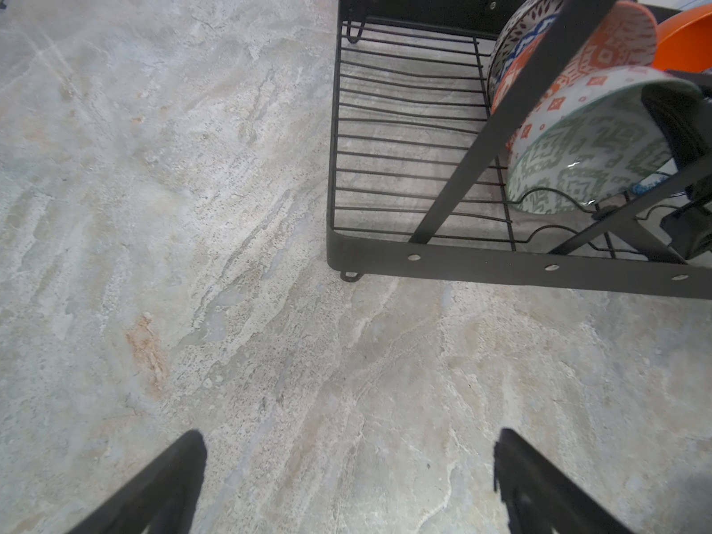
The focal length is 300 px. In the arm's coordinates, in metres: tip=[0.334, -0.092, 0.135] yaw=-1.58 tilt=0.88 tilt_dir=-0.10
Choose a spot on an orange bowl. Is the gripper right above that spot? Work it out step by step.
Orange bowl: at (697, 34)
Where the gripper would land: (332, 424)
Gap right in the image ≈ 0.304 m
Gap up in the image ≈ 0.289 m
Image right, in the arm's axes = (cos(yaw), sin(yaw)) = (cos(-1.58), sin(-1.58)) = (-0.009, -1.000)
Image up, in the arm's axes = (-sin(yaw), cos(yaw)) = (1.000, -0.009)
Move = gap right · image right + gap up · image up = 0.304 · (-0.009, -1.000) + 0.289 · (1.000, -0.009) = (0.286, -0.307) m
Target = tip + move = (0.334, -0.092) + (0.286, -0.307) = (0.620, -0.399) m
Length of the move = √(0.286² + (-0.307)²) = 0.420 m
Lined up (within 0.02 m)? 0.420 ≥ 0.02, so no
